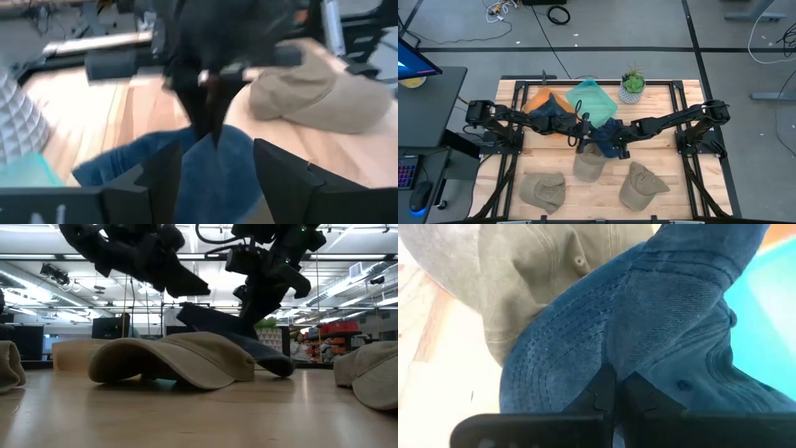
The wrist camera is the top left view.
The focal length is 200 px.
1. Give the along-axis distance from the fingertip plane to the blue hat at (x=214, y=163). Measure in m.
I'd say 0.06 metres.
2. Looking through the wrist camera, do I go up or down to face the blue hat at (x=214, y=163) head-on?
Go down.
